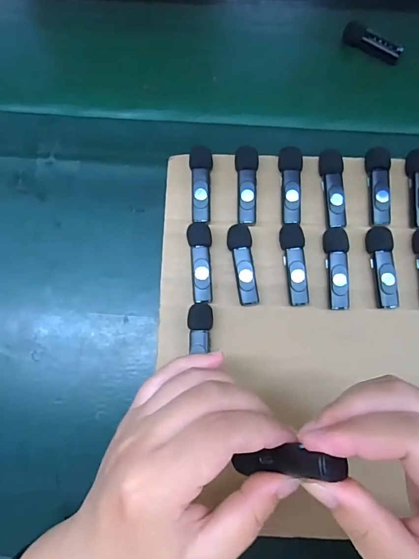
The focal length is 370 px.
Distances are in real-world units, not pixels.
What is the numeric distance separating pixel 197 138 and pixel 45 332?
9.47 inches

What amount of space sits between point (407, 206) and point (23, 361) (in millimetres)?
364

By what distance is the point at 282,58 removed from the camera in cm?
42.5

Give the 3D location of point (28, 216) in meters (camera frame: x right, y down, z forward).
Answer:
(-0.176, -0.061, 0.364)

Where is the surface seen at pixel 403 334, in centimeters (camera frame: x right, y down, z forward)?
(15.4, 4.4, 29.9)

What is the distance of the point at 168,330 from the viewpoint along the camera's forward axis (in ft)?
0.982

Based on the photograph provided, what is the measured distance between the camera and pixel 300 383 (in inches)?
11.51

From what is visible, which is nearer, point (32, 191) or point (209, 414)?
point (209, 414)

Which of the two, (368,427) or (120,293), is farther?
(120,293)

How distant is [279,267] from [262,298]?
0.097 feet

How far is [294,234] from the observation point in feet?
0.992

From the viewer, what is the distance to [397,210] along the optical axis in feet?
1.049

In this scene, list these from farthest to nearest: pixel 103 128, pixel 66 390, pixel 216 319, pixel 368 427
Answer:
pixel 103 128, pixel 66 390, pixel 216 319, pixel 368 427

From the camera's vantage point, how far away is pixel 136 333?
13.62 inches

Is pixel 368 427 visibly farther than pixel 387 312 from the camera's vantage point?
No

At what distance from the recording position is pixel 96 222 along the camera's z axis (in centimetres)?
36.2

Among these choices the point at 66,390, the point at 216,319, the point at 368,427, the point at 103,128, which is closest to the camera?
the point at 368,427

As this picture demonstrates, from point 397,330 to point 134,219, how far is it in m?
0.253

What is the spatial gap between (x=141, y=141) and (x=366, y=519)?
355 millimetres

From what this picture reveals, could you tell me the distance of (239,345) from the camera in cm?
29.5

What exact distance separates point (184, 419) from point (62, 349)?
0.212 metres

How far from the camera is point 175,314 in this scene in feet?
0.989

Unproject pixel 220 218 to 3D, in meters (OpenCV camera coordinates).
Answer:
(0.009, -0.051, 0.315)
